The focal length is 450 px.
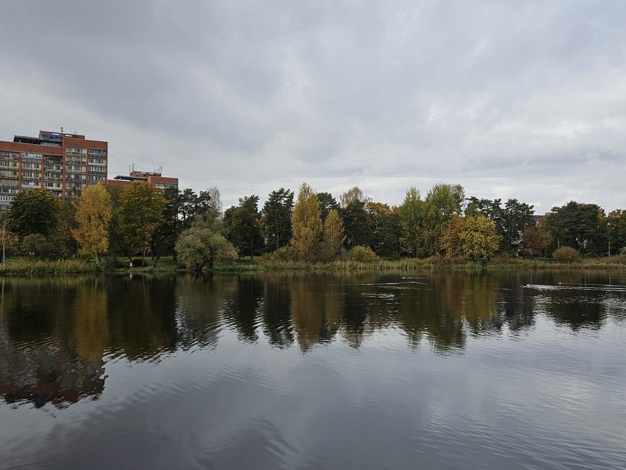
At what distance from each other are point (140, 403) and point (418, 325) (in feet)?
39.7

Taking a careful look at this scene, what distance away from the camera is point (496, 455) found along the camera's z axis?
292 inches

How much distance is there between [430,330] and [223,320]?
9.14 meters

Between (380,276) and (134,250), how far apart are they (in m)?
37.1

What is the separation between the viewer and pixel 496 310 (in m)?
23.2

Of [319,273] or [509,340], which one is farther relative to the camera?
[319,273]

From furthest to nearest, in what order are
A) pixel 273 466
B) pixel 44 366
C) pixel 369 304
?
pixel 369 304, pixel 44 366, pixel 273 466

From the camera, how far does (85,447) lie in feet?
25.5

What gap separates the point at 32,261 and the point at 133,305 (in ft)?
116

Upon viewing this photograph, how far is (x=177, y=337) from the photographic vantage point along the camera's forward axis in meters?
16.5

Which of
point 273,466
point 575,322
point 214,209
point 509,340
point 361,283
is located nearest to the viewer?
point 273,466

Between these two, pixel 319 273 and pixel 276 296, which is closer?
pixel 276 296

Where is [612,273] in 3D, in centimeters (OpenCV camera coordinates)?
(3987, 515, 5824)

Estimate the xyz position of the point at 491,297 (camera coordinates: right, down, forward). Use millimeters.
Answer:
(11994, 4201, 29636)

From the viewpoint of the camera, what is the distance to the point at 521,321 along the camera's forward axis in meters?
19.9

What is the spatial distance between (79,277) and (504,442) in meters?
48.7

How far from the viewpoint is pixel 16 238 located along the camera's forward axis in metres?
59.9

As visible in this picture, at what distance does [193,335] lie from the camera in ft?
55.6

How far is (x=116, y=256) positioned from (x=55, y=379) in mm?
51527

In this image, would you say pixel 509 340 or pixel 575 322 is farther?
pixel 575 322

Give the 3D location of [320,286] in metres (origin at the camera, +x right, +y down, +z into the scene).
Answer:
(0.70, 4.47, 38.28)

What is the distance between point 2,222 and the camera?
61752 millimetres

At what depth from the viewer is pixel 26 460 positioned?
24.1 feet
